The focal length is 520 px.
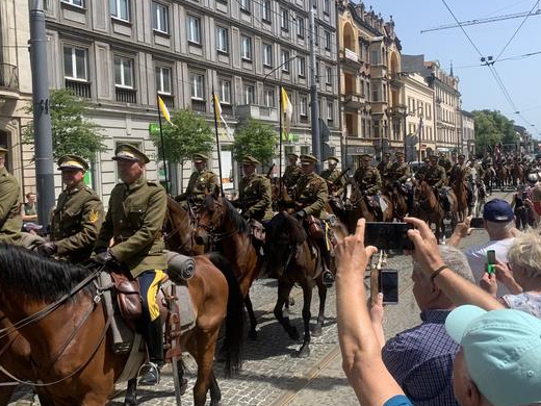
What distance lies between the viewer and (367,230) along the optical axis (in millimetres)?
2527

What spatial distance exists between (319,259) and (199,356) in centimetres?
347

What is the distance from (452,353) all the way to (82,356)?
268 cm

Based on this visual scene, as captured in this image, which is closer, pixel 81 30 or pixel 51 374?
pixel 51 374

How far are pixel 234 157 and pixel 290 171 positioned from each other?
16410 millimetres

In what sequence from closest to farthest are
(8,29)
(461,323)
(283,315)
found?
1. (461,323)
2. (283,315)
3. (8,29)

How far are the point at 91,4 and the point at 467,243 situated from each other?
17.4 m

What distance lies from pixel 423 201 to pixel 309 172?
687cm

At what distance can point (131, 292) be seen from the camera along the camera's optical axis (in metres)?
4.14

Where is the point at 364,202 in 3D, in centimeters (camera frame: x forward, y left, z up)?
(1310, -234, 2)

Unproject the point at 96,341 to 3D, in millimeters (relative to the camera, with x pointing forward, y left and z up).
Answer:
(3852, 1290, -1027)

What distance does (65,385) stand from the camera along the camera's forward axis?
3.69m

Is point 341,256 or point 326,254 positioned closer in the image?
point 341,256

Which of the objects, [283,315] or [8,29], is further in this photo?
[8,29]

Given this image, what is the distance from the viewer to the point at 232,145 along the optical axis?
25623 mm

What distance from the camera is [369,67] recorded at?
54188mm

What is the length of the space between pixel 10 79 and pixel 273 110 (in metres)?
19.0

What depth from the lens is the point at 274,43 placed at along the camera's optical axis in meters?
36.2

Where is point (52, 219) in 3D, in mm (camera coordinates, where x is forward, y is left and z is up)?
(5879, 2487, -184)

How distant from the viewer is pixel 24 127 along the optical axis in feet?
57.0

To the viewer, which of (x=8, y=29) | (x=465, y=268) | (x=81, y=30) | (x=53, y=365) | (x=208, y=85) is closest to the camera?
(x=465, y=268)

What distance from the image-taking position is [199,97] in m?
28.5

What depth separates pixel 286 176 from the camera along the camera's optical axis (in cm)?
1137
